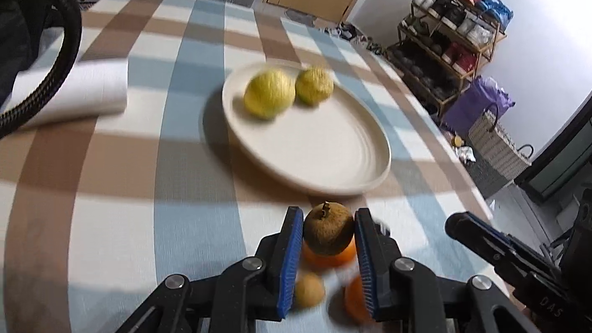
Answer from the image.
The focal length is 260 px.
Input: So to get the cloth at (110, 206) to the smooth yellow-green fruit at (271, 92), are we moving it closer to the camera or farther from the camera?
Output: farther
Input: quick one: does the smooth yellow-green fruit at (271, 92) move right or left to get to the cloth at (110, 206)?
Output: left
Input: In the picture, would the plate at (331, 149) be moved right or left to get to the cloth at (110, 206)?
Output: left
